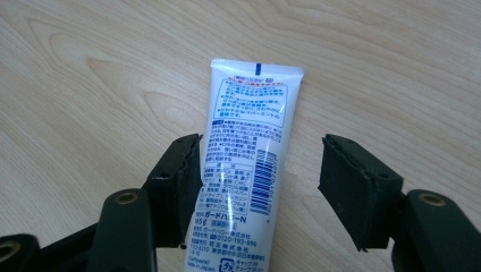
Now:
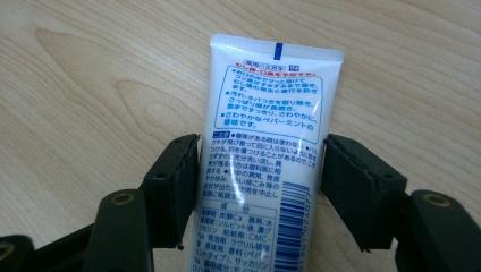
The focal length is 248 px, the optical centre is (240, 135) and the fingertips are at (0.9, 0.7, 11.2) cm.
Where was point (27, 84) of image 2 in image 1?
[81, 96]
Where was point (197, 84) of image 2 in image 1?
[202, 93]
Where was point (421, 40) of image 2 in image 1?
[360, 59]
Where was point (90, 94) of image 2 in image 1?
[125, 102]
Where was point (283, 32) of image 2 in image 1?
[262, 56]
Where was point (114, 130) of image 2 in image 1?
[142, 127]
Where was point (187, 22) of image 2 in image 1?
[195, 51]
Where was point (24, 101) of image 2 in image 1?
[79, 108]
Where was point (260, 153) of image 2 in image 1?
[243, 133]
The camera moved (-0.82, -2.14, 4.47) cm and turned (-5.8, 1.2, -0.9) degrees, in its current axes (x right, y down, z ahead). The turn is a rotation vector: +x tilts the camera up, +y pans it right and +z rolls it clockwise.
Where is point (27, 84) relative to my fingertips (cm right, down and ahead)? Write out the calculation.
Match in image 1: (81, 96)
Lens distortion: small
Corrected for the turn = (81, 96) rotated by (5.8, -1.2, 0.9) degrees = (71, 66)
Parallax in x = 71 - 27 = 44 px
Pixels from centre = 71 - 240 = -169 px
Depth = (focal length * move right - pixels from centre * move ahead) / parallax = (248 * (-0.82) - (-169) * 4.47) / 44 = (-203.36 - (-755.43)) / 44 = 552.07 / 44 = 12.5 cm
Right of the camera = (x - centre x) * depth / focal length = (27 - 240) * 12.5 / 248 = -10.7 cm
Down from the camera = (y - centre y) * depth / focal length = (84 - 135) * 12.5 / 248 = -2.6 cm
Offset = (right, down, depth) - fingertips = (-10.7, -2.6, 12.5) - (0.9, 0.7, 11.2) = (-11.6, -3.3, 1.3) cm
Between the fingers? no
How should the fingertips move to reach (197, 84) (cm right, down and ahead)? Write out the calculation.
Match in image 1: (202, 93)
Lens distortion: small
Corrected for the turn = (202, 93) rotated by (5.8, -1.2, 0.9) degrees = (197, 66)
Parallax in y = 66 - 84 = -18 px
Pixels from centre = 66 - 135 = -69 px
Depth = (focal length * move down - pixels from centre * move ahead) / parallax = (248 * (-2.14) - (-69) * 4.47) / (-18) = (-530.72 - (-308.43)) / (-18) = -222.29 / (-18) = 12.3 cm
Right of the camera = (x - centre x) * depth / focal length = (197 - 240) * 12.3 / 248 = -2.1 cm
Down from the camera = (y - centre y) * depth / focal length = (84 - 135) * 12.3 / 248 = -2.5 cm
Offset = (right, down, depth) - fingertips = (-2.1, -2.5, 12.3) - (0.9, 0.7, 11.2) = (-3.0, -3.2, 1.1) cm
Between the fingers? no
